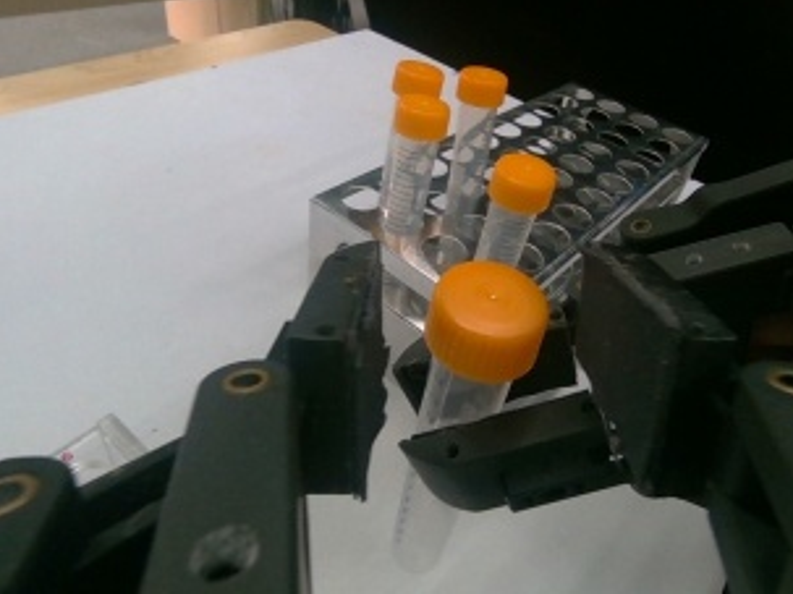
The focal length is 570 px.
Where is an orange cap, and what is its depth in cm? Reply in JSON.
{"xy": [488, 312], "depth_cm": 10.1}
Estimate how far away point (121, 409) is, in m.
0.237
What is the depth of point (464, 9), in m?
1.249
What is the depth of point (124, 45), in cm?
200.2
